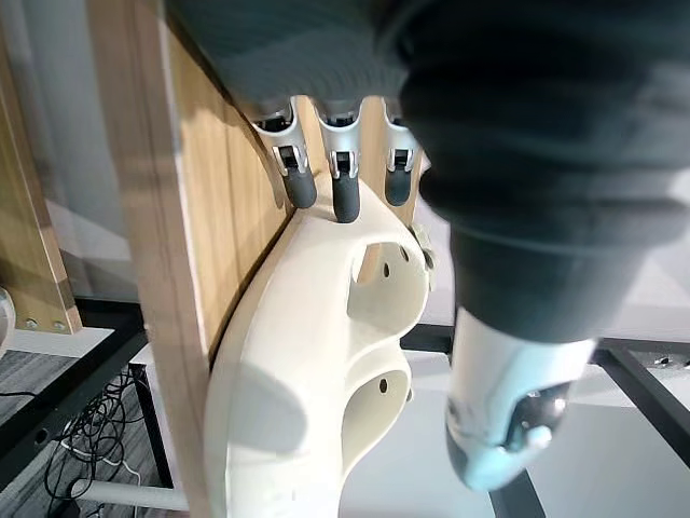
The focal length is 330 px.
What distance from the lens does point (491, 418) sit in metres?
0.077

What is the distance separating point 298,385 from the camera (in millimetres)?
95

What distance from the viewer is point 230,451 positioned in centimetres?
8.3

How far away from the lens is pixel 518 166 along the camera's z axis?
5.2cm

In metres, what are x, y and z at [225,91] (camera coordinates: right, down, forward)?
(-0.029, -0.040, 0.074)

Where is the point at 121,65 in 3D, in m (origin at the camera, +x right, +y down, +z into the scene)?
(-0.039, -0.034, 0.054)

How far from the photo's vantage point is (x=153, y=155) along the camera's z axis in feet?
0.202

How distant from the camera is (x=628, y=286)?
0.064m

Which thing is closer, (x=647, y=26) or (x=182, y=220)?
(x=647, y=26)

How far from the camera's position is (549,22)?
42 mm

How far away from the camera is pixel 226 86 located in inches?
2.86

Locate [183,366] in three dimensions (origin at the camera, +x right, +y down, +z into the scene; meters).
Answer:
(-0.044, 0.025, 0.084)

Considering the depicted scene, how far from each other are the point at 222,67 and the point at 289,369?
7.6 centimetres

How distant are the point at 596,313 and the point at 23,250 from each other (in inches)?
17.58

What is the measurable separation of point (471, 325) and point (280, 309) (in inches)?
2.16

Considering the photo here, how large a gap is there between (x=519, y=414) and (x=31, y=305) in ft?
1.512

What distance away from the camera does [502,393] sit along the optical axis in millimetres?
73

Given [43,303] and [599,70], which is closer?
[599,70]

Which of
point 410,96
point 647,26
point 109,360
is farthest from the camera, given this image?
point 109,360

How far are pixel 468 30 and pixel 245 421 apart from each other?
95mm

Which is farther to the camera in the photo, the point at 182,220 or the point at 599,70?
the point at 182,220

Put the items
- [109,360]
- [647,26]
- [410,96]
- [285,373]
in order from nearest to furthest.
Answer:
[647,26] < [410,96] < [285,373] < [109,360]

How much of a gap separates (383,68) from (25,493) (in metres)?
1.352
